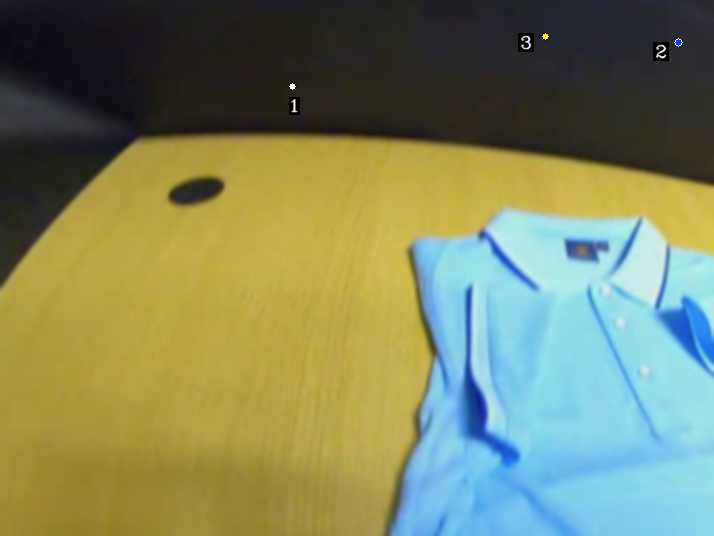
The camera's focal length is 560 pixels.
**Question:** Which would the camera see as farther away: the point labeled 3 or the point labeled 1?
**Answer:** The point labeled 1.

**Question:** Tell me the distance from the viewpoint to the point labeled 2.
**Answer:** About 17 inches.

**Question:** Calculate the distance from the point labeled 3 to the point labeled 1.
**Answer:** About 10 inches.

